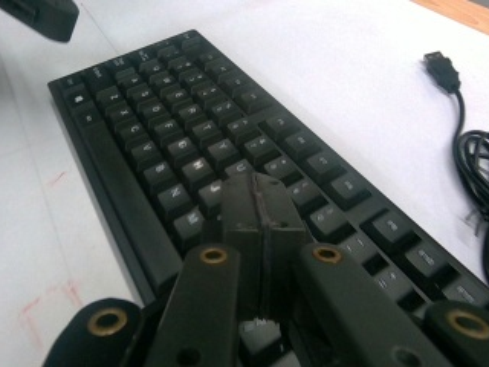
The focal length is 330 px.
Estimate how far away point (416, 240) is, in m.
0.148
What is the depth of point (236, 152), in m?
0.186
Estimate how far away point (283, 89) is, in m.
0.252
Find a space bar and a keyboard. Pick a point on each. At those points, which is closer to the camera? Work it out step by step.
Space bar: at (159, 260), depth ≈ 15.1 cm
Keyboard: at (176, 126), depth ≈ 20.1 cm
Depths: 15.1 < 20.1
Closer: space bar
